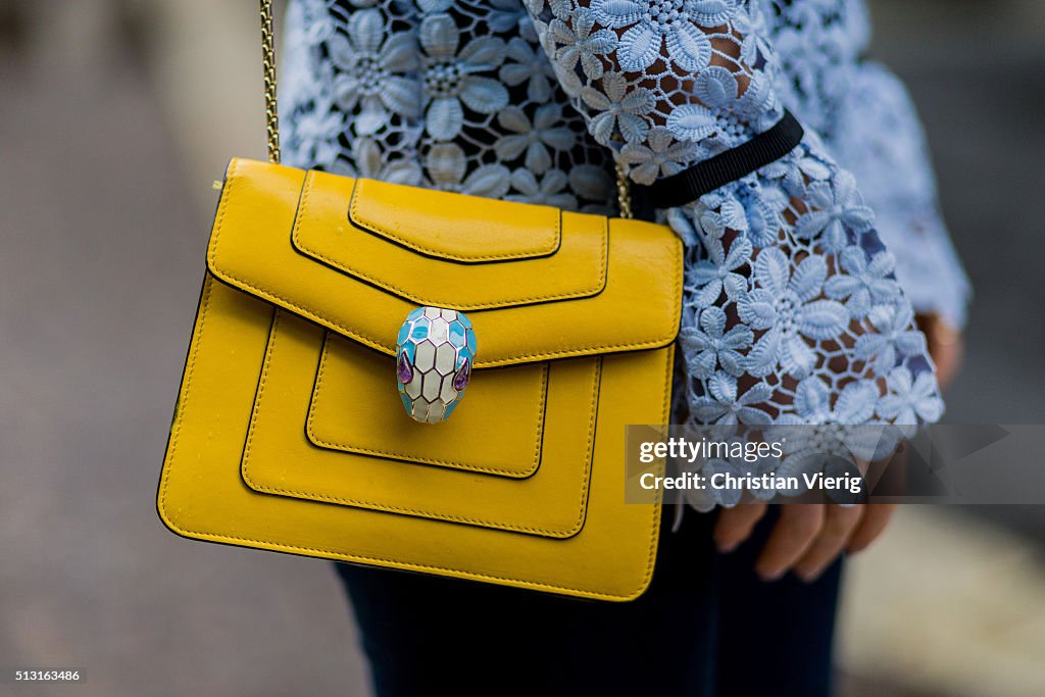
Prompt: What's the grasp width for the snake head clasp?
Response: about 33 mm

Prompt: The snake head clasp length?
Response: about 49 mm

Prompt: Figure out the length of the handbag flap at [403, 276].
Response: about 208 mm

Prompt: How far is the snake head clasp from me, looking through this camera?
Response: about 603 mm

